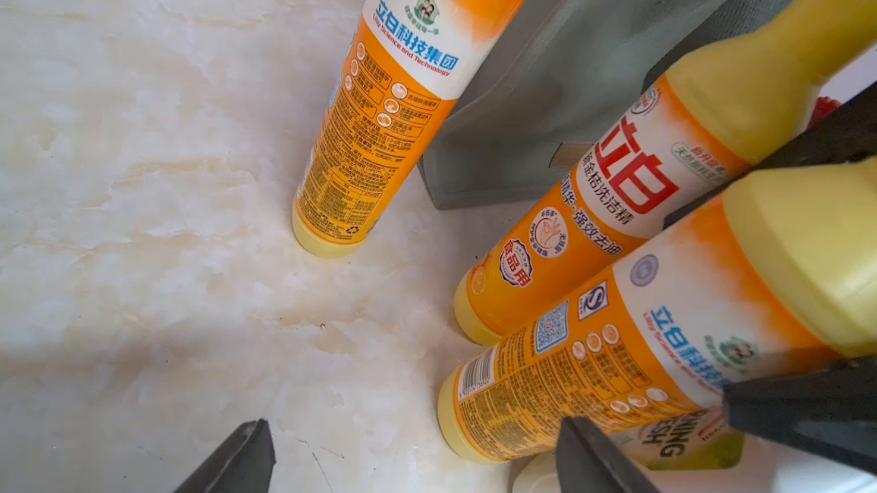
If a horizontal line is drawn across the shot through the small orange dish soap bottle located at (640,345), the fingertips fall below it.
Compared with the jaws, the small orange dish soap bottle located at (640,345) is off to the right.
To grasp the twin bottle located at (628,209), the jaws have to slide right.
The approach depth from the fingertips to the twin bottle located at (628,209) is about 95 millimeters.
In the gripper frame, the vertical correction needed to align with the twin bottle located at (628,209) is 13 millimeters up.
